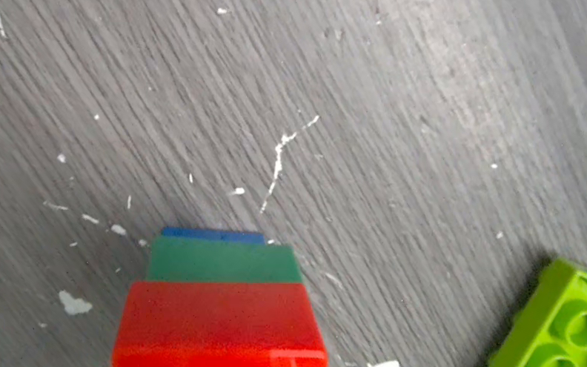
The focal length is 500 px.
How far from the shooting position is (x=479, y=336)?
18.3 centimetres

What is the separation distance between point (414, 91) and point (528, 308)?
3.01 inches

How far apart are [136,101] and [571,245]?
0.470 ft

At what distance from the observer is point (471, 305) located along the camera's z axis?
0.585ft

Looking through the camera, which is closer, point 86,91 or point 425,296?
point 86,91

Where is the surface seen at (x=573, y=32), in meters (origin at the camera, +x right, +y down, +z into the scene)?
(0.077, -0.041, 0.156)

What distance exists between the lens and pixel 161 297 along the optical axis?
0.080 m

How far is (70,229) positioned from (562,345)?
0.525 feet

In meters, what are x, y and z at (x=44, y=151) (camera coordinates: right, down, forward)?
(-0.073, -0.009, 0.134)

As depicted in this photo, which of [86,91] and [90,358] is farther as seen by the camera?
[90,358]

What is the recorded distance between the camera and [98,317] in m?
0.153

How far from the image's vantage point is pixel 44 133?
0.133 metres

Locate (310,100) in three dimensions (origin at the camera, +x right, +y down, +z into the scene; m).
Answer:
(0.004, -0.023, 0.146)

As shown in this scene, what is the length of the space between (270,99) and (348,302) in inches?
2.67

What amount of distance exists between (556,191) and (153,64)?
0.129 m

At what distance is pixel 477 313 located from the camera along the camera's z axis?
7.08 inches

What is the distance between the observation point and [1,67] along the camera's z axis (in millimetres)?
125

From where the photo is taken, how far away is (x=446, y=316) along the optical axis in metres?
0.178

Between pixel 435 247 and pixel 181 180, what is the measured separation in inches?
3.24

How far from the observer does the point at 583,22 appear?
0.156m
